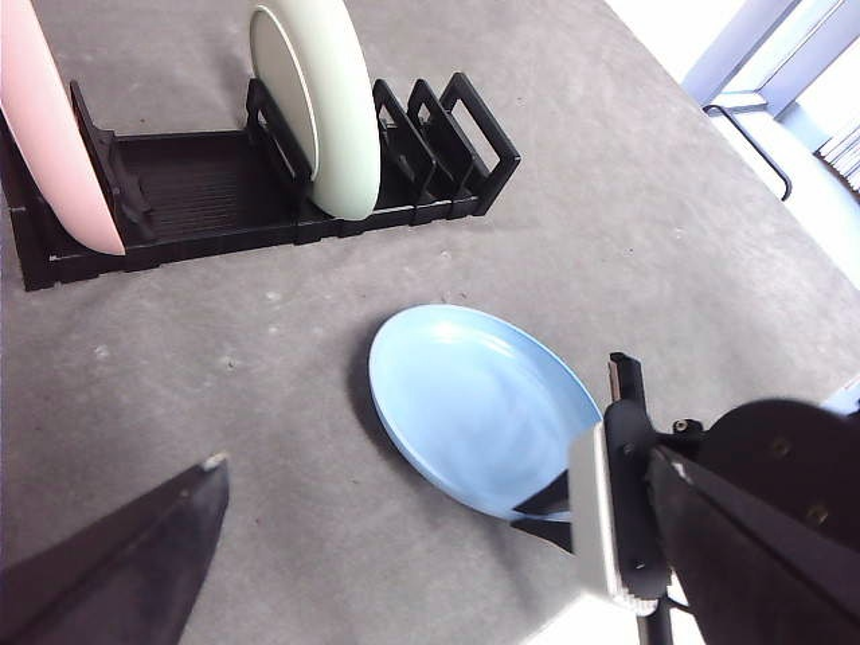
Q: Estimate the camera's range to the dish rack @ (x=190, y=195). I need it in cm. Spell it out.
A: Forty-nine centimetres
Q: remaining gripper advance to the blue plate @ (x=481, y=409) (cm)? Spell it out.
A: Thirty-two centimetres
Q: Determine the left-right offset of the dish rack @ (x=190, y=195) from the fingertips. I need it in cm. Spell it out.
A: Twenty centimetres to the left
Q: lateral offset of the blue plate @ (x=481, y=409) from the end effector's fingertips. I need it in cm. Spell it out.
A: Three centimetres to the right
